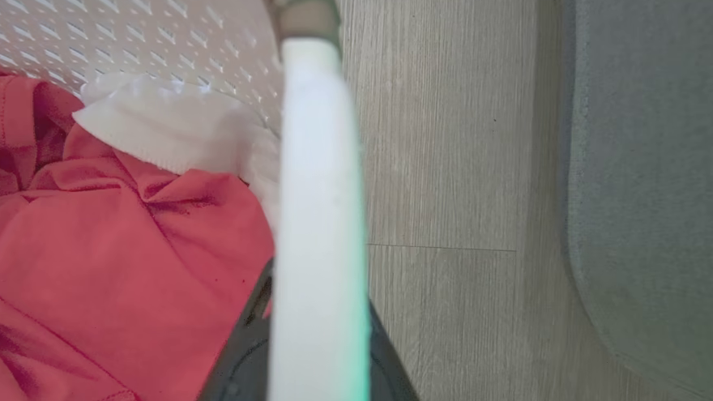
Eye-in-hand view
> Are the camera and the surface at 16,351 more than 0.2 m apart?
nope
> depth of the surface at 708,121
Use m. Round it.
It's roughly 0.16 m from the lens.
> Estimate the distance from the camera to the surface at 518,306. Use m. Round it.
The depth is 0.36 m.
